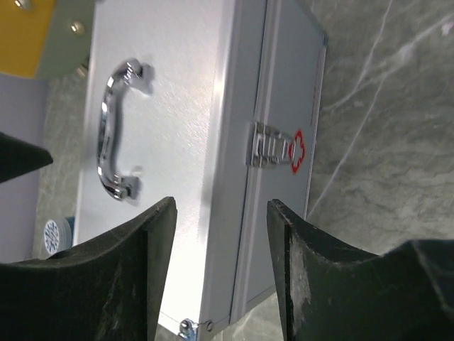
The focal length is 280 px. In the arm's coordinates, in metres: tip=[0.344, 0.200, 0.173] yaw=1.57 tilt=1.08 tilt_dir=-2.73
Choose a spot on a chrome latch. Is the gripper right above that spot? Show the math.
Chrome latch: at (272, 149)
Spot straight below the gripper: (325, 193)
Error right in the picture ≈ -0.004 m
Error up in the picture ≈ 0.034 m
Picture right, in the arm's axes = (cos(yaw), sin(yaw)) = (cos(1.57), sin(1.57)) = (0.001, 1.000)
Picture up, in the arm's axes = (-sin(yaw), cos(yaw)) = (-1.000, 0.001)
Move = error right × picture right + error up × picture up = -0.004 × (0.001, 1.000) + 0.034 × (-1.000, 0.001) = (-0.034, -0.004) m
Target = tip + move = (0.344, 0.200) + (-0.034, -0.004) = (0.310, 0.196) m
Distance to move = √((-0.034)² + (-0.004)²) = 0.034 m
Lined up (within 0.02 m)? 0.034 ≥ 0.02, so no
